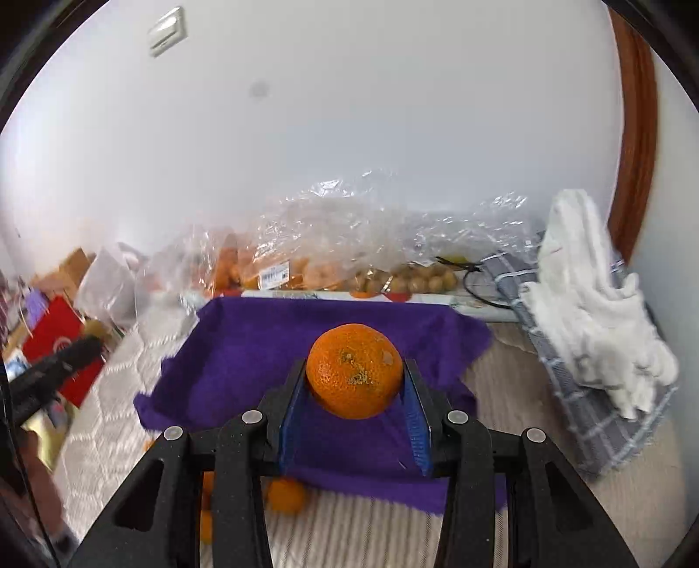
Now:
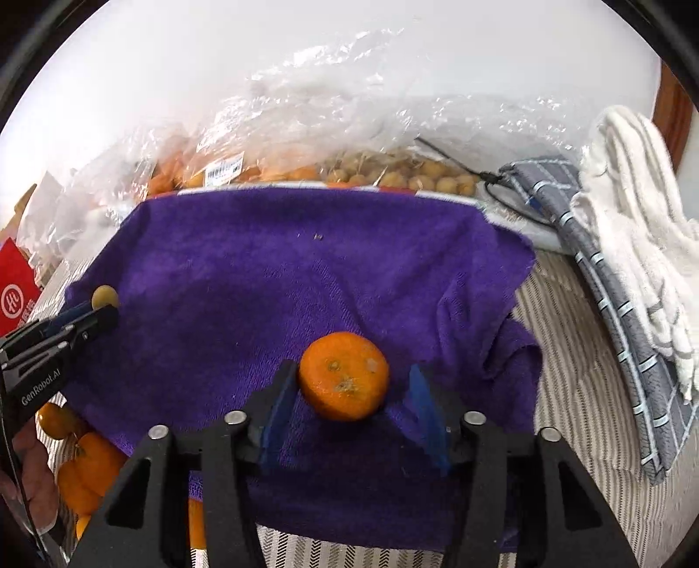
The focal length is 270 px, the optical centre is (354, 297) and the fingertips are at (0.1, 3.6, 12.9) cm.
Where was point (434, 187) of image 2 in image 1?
[426, 286]
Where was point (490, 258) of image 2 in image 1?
[457, 339]
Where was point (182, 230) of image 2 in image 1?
[250, 324]
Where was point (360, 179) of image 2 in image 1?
[374, 283]
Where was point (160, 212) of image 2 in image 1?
[230, 309]
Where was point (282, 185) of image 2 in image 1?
[321, 295]
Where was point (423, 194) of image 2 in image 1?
[414, 299]
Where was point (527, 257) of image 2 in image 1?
[486, 336]
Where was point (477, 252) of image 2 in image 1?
[448, 337]
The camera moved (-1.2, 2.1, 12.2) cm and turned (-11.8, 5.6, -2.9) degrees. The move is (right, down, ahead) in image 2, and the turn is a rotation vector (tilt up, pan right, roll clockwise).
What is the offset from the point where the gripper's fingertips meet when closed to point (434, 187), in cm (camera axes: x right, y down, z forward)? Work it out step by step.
Same point in image 1: (426, 286)
Lens distortion: too large to triangulate
Depth by eye ~ 24.0 cm
Right of the camera ~ 7.8 cm
Down from the camera ~ -10.7 cm
From the fingertips = (right, down, depth) - fingertips = (7.8, -10.7, 24.0) - (0.1, 3.6, 12.9) = (7.7, -14.3, 11.1) cm
Between the fingers? no
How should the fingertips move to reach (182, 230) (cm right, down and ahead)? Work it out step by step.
Same point in image 1: (250, 324)
Lens distortion: too large to triangulate
Depth by eye ~ 21.4 cm
Right of the camera ~ -16.4 cm
Down from the camera ~ -6.3 cm
From the fingertips = (right, down, depth) - fingertips = (-16.4, -6.3, 21.4) - (0.1, 3.6, 12.9) = (-16.5, -9.9, 8.5) cm
Between the fingers? no
